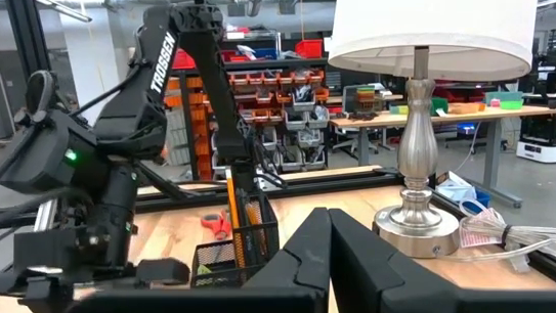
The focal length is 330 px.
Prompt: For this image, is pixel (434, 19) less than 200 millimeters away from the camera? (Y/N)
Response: N

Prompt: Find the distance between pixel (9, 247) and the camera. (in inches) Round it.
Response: 23

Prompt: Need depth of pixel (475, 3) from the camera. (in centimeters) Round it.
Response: 37

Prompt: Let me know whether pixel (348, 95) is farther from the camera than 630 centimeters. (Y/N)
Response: N

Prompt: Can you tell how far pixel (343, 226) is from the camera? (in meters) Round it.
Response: 0.09

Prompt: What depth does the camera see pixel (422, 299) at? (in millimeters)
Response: 41

